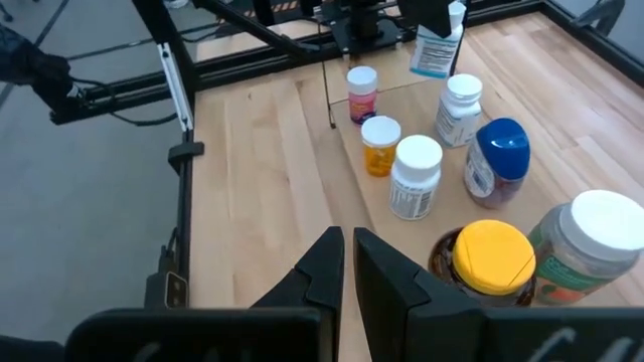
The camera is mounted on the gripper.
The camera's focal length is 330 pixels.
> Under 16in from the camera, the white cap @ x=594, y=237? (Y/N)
Y
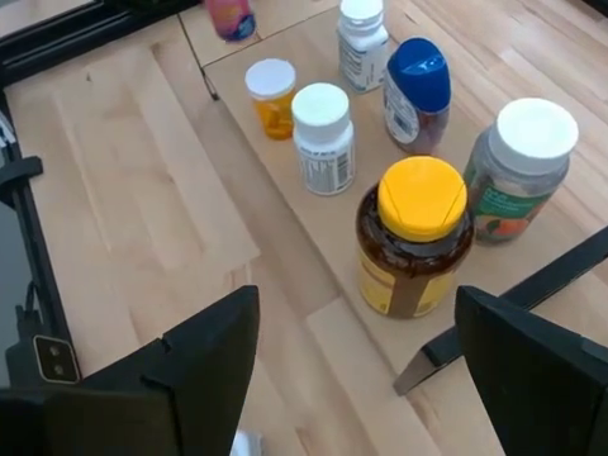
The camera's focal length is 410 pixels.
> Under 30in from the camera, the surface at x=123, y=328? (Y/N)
Y
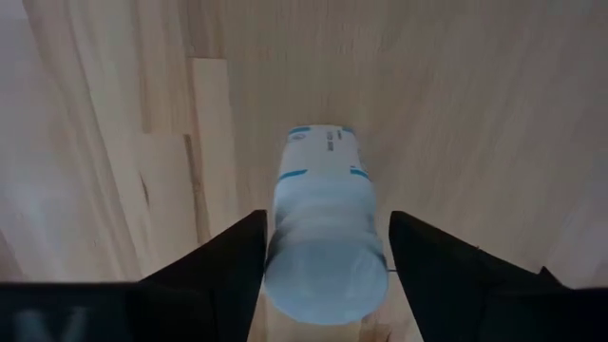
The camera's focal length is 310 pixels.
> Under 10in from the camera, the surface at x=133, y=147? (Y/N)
Y
